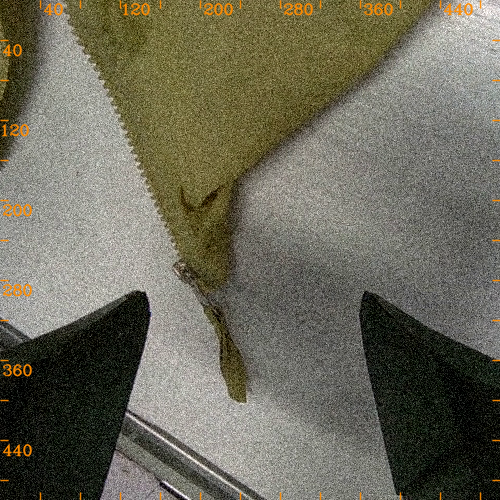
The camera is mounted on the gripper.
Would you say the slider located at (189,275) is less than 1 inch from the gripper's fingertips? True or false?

False

